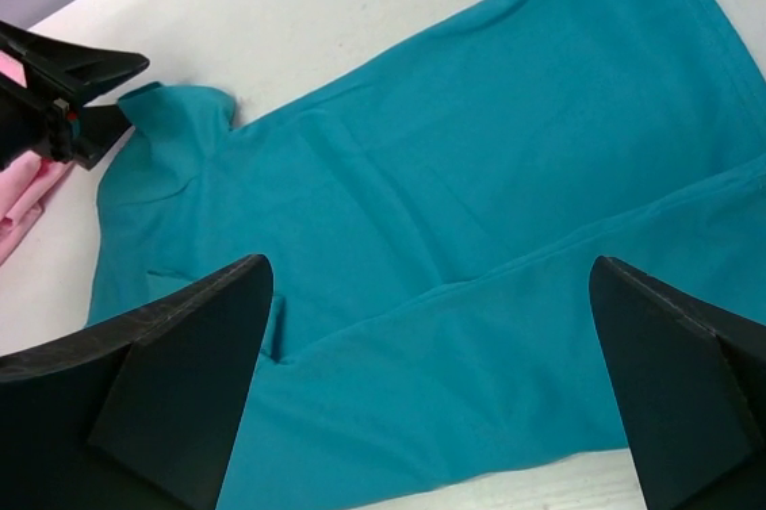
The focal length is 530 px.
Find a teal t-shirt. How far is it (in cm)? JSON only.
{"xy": [435, 200], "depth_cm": 37.7}
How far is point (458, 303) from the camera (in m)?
0.348
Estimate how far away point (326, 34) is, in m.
0.463
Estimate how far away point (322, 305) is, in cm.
39.1
